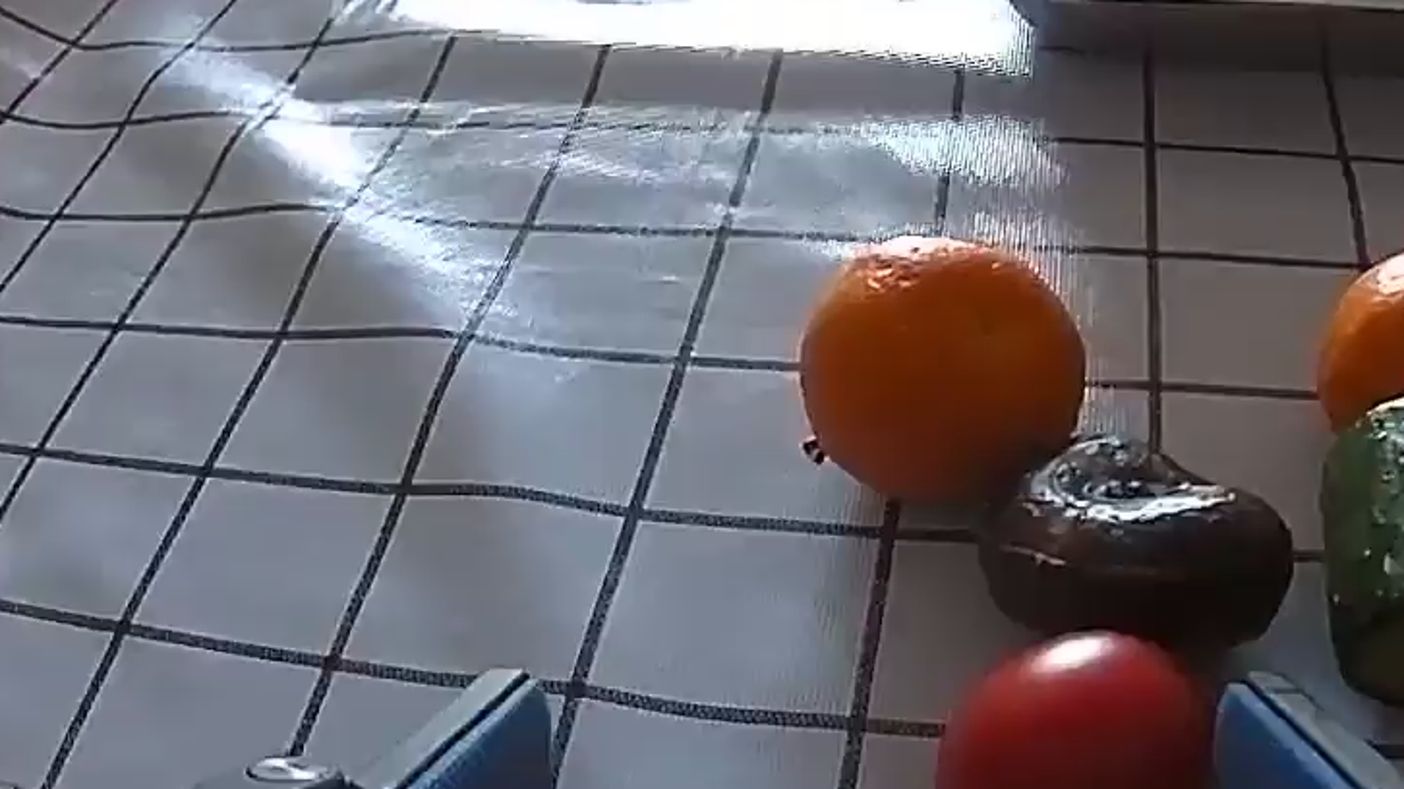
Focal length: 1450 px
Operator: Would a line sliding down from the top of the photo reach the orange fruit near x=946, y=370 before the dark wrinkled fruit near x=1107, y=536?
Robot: yes
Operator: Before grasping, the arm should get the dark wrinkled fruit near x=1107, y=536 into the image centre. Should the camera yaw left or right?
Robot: right
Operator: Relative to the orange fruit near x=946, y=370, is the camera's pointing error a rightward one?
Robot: no
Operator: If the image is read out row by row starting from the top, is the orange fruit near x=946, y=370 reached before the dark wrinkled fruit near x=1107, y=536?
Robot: yes
